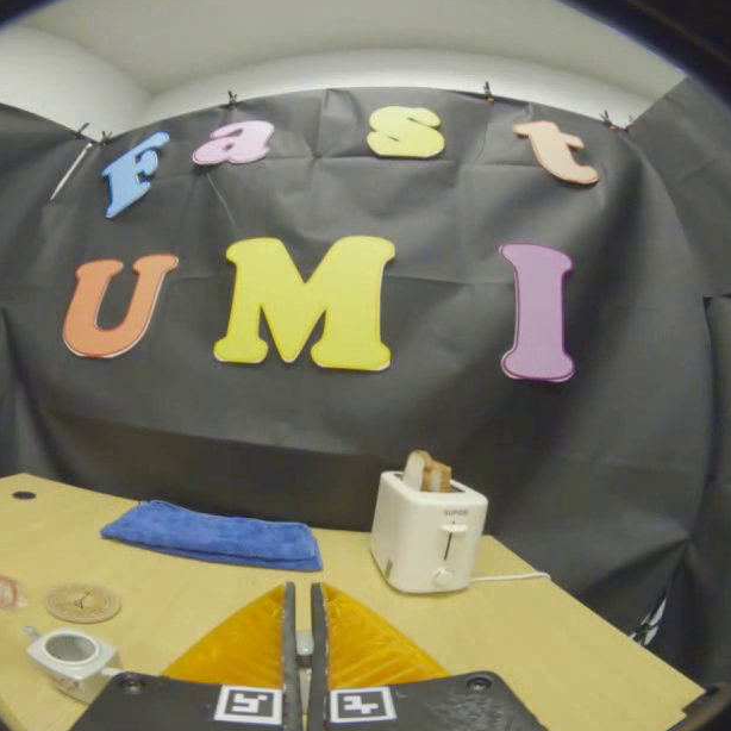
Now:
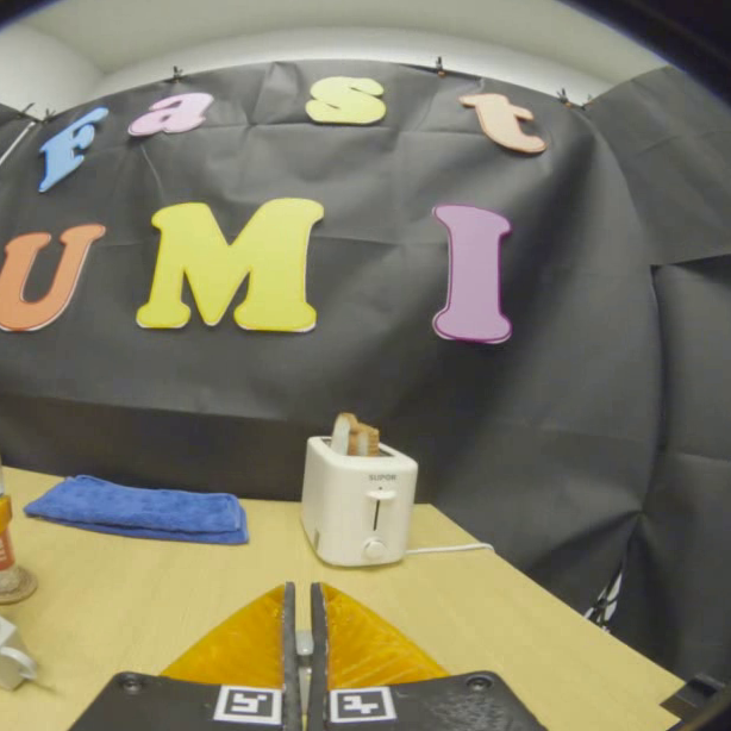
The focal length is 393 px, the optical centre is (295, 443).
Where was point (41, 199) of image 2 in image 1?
[109, 225]
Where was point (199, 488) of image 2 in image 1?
[273, 517]
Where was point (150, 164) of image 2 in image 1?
[219, 196]
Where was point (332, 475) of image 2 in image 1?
[407, 509]
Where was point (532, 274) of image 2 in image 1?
[593, 310]
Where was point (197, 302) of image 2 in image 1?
[274, 339]
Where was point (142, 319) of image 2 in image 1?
[220, 353]
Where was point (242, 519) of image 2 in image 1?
[315, 548]
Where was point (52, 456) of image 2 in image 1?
[127, 480]
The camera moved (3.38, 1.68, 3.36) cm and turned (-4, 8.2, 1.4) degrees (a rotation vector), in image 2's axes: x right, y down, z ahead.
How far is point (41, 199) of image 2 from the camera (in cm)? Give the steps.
Same point in image 1: (109, 225)
Lens distortion: too large to triangulate
Depth by eye ≈ 63.7 cm
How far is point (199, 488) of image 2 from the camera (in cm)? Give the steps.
Same point in image 1: (273, 517)
Lens distortion: too large to triangulate
Depth by eye ≈ 77.1 cm
